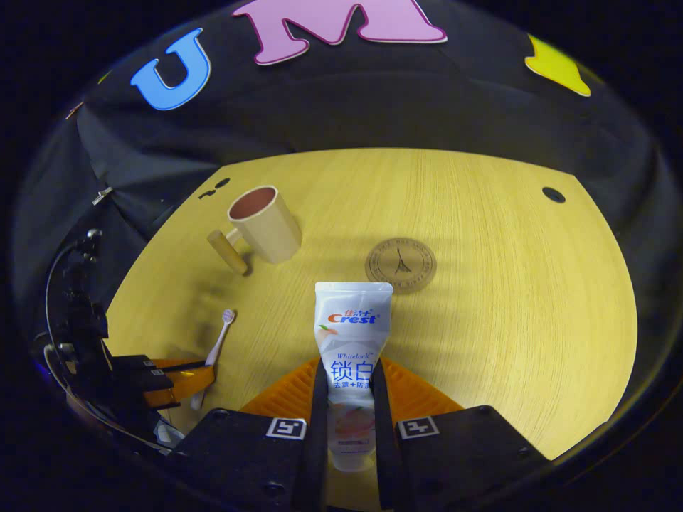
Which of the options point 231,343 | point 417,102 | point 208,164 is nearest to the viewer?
point 231,343

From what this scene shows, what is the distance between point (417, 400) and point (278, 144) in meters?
0.68

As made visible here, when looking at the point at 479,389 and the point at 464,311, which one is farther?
the point at 464,311

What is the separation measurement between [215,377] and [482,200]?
532 millimetres

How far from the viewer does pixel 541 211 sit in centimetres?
29.2

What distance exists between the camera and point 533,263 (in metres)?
0.24

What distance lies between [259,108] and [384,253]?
0.49m

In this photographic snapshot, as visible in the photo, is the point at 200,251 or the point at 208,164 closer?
the point at 200,251

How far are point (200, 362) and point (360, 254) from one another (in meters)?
0.29

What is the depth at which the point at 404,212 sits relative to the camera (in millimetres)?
365

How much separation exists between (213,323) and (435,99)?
607 mm

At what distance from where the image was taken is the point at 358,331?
5.07 inches

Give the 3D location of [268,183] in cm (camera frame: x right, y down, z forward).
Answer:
(-17.5, -19.7, 50.9)

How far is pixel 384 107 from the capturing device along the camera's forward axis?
1.263 ft

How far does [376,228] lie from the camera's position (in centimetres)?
35.7

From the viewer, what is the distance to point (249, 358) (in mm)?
252

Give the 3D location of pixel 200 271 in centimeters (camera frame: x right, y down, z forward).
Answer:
(-27.0, 3.1, 38.0)

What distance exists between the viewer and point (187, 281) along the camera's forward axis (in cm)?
37.3

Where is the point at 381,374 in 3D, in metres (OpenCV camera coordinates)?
(0.023, 0.077, 0.114)

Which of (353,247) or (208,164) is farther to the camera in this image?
(208,164)

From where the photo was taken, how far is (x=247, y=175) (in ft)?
1.86

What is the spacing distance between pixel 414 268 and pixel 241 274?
0.27m

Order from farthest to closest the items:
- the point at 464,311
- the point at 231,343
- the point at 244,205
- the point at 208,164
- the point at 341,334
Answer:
the point at 208,164 > the point at 244,205 > the point at 231,343 > the point at 464,311 > the point at 341,334
